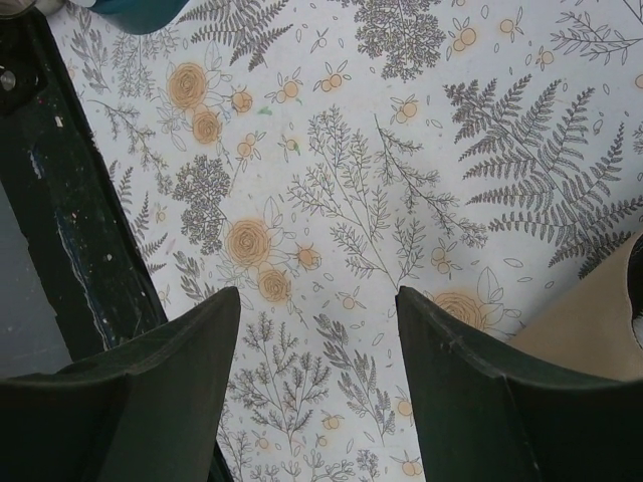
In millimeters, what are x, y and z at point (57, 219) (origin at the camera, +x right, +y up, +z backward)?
(-270, 27, -399)

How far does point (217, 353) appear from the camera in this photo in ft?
0.386

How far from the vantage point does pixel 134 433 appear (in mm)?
67

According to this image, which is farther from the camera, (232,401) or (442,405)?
(232,401)

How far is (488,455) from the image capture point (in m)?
0.070

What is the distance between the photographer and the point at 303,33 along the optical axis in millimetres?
302

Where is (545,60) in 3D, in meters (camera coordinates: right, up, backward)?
(0.144, 0.119, -0.252)

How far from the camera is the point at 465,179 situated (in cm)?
27.2

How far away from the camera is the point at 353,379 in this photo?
1.013ft

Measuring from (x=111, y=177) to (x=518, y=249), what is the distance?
0.357m

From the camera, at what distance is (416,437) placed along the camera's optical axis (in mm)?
296

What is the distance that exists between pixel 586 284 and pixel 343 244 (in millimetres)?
158

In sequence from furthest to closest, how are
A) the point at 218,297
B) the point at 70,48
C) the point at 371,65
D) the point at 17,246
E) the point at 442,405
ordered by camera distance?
the point at 17,246 → the point at 70,48 → the point at 371,65 → the point at 218,297 → the point at 442,405

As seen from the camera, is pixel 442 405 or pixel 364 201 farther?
pixel 364 201

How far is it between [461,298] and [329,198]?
0.122 m

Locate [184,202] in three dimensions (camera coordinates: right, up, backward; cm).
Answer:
(-12.1, 3.8, -34.8)

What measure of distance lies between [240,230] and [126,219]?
13.0 centimetres

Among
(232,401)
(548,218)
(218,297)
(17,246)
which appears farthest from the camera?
(17,246)

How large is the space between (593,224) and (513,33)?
134mm

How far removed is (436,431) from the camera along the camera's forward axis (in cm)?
10.0

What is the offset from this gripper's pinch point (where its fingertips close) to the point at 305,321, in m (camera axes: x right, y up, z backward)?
(-0.011, -0.042, -0.169)

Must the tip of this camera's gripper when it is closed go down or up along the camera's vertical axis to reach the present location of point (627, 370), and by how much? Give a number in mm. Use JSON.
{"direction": "down", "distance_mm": 32}

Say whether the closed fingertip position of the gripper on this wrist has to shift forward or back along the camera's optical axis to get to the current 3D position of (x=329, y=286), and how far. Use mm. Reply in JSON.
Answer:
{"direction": "forward", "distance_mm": 160}

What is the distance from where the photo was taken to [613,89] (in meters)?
0.241

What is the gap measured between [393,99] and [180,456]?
0.860 ft

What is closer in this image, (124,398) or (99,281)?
(124,398)

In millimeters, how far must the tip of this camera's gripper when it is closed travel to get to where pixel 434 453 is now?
66
